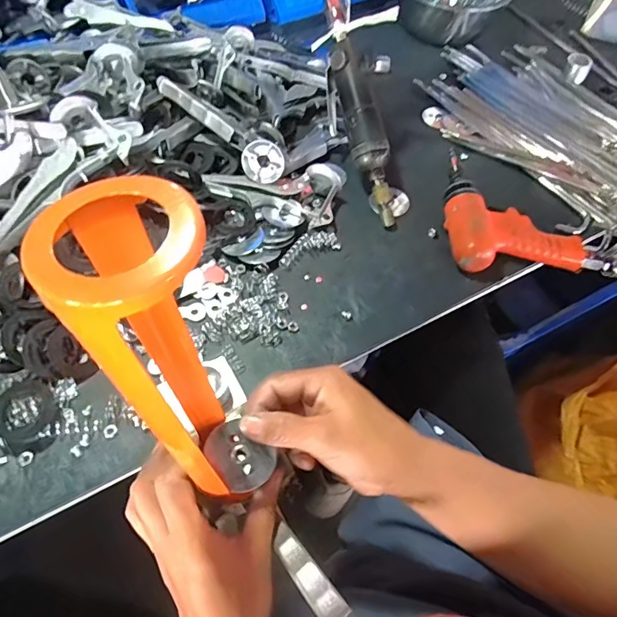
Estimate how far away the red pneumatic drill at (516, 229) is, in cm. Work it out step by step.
Opposite edges: (450, 164), (588, 257)
Real size across the line of sight: about 18.4 cm
Size in the image = sqrt((588 - 450)^2 + (257 - 164)^2) = 166 px
Focal length: about 470 px
Distance = focal length * real size / size in the image = 470 * 18.4 / 166 = 52.1 cm
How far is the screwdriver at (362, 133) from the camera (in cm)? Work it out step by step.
Opposite edges: (339, 41), (392, 227)
Real size across the line of sight: about 21.1 cm
Size in the image = sqrt((392 - 339)^2 + (227 - 41)^2) = 193 px
Distance = focal length * real size / size in the image = 470 * 21.1 / 193 = 51.4 cm
